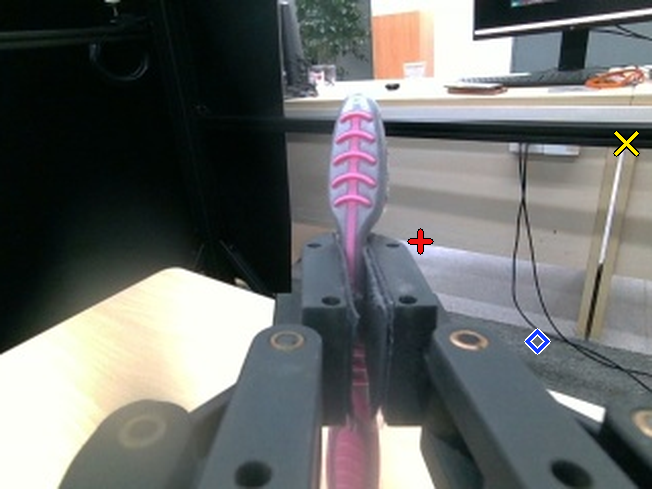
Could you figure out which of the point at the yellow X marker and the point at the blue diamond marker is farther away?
point at the blue diamond marker
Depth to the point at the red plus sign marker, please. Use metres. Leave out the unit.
1.6
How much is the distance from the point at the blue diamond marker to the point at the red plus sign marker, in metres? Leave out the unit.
0.5
